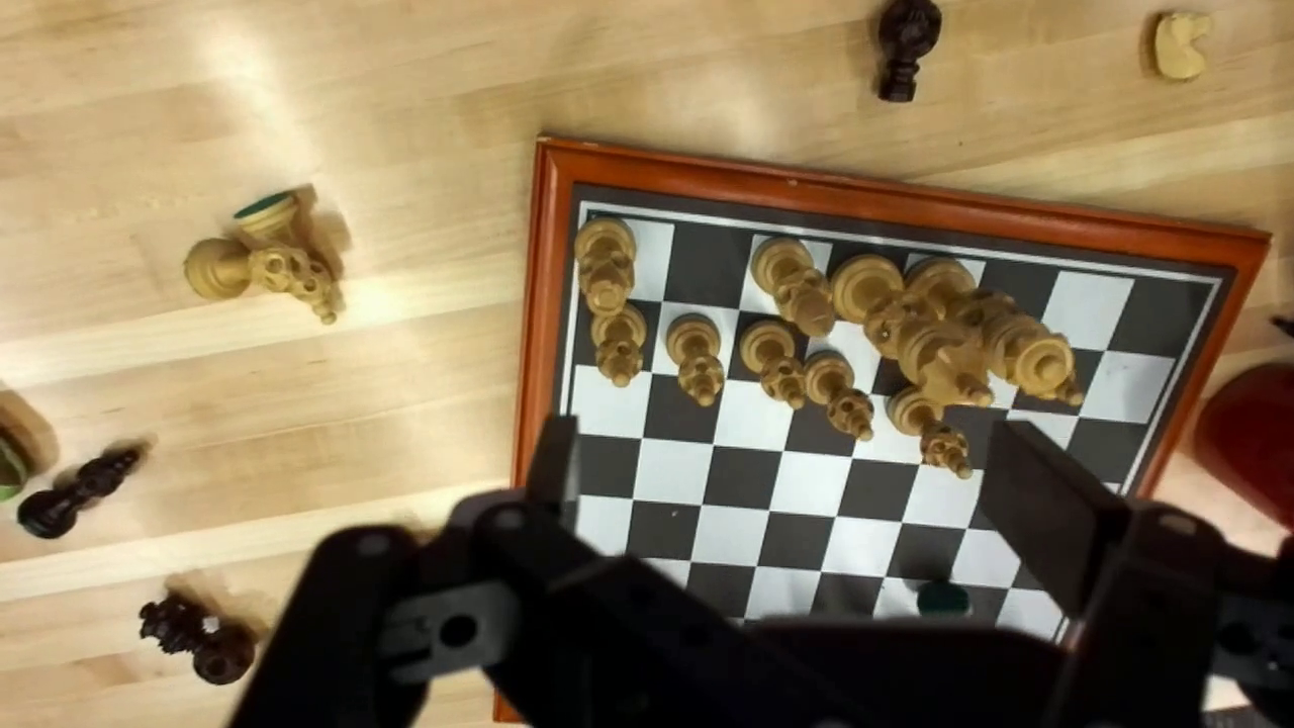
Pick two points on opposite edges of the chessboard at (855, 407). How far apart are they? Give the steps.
Physical span: about 36.4 cm
Edge pixels: (523, 364), (1168, 449)
Span in pixels = sqrt((1168 - 523)^2 + (449 - 364)^2) = 651 px
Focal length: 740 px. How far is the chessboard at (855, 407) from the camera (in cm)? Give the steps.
Depth = focal length * physical span / span in pixels = 740 * 36.4 / 651 = 41.4 cm
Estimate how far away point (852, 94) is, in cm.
35.7
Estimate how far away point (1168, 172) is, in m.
0.38
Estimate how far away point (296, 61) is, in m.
0.34
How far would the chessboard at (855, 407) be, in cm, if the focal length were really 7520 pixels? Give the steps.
Depth = focal length * physical span / span in pixels = 7520 * 36.4 / 651 = 420.5 cm
